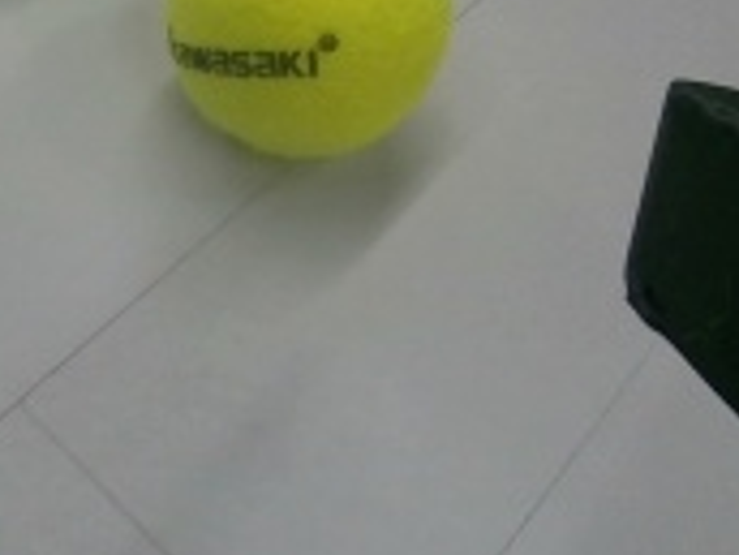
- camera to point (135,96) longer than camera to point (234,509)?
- Yes
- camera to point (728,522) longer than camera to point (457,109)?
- No
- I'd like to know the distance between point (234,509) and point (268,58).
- 92 mm
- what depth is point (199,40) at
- 196 mm
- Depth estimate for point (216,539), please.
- 186 mm
